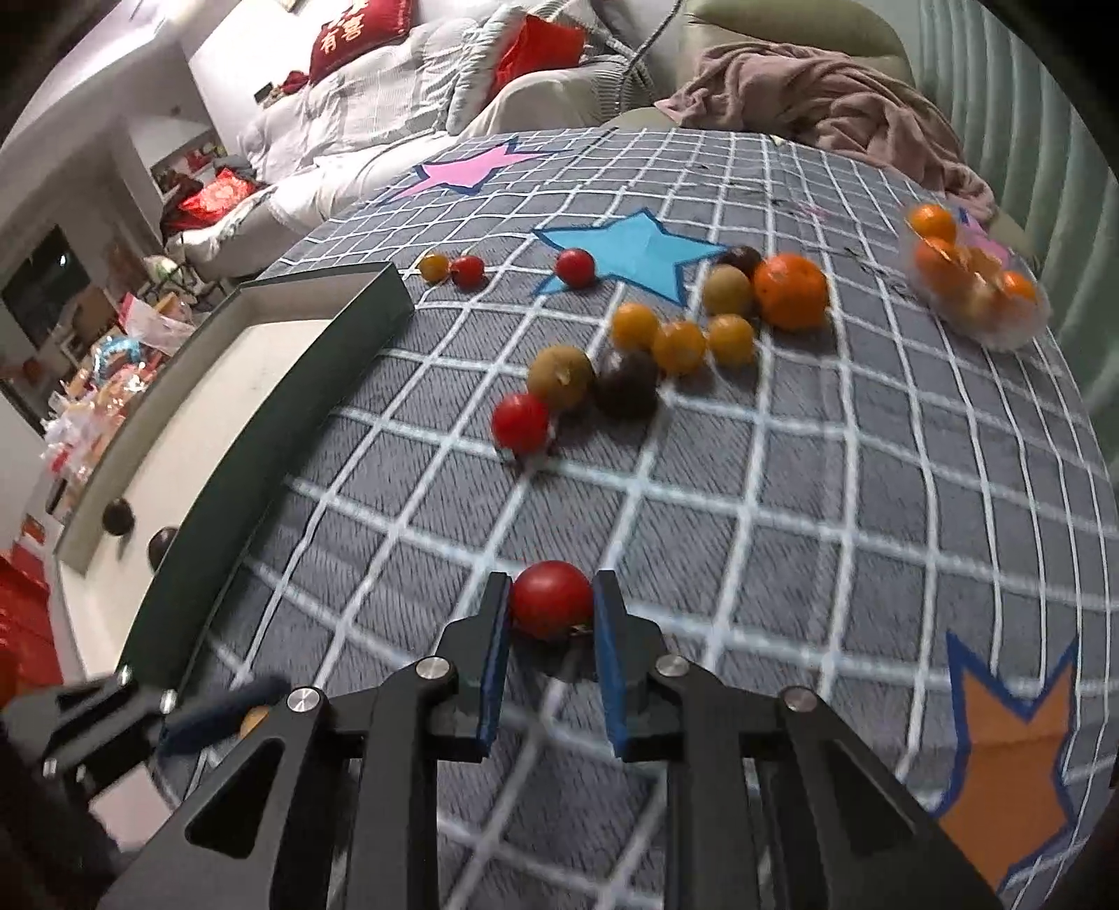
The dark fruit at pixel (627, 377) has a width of 2.3 centimetres.
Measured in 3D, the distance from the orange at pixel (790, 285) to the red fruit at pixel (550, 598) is 16.5 centimetres.
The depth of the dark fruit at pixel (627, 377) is 15.2 centimetres.
